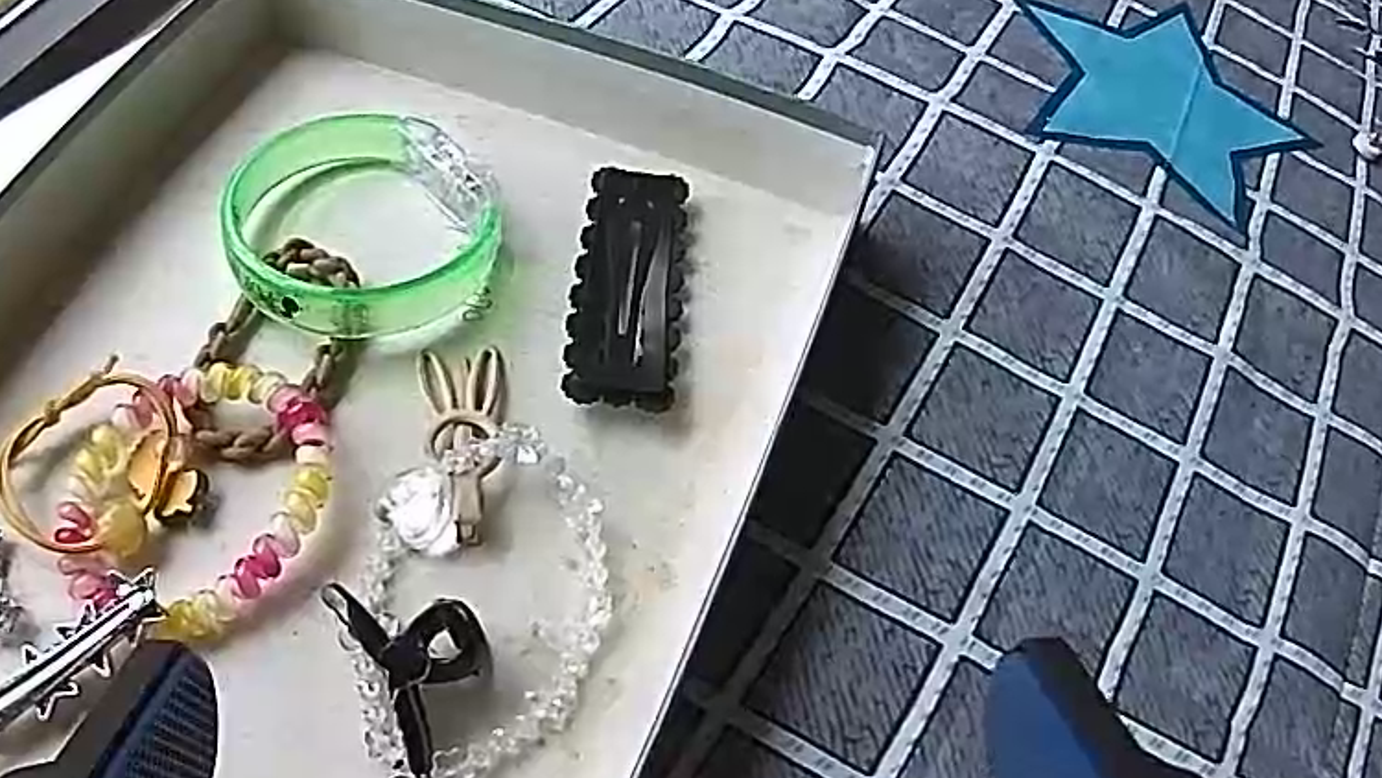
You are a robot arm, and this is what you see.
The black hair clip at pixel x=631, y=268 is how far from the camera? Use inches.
Close to 11.9 inches.
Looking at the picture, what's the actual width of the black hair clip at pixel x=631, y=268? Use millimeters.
Something like 30 millimeters.
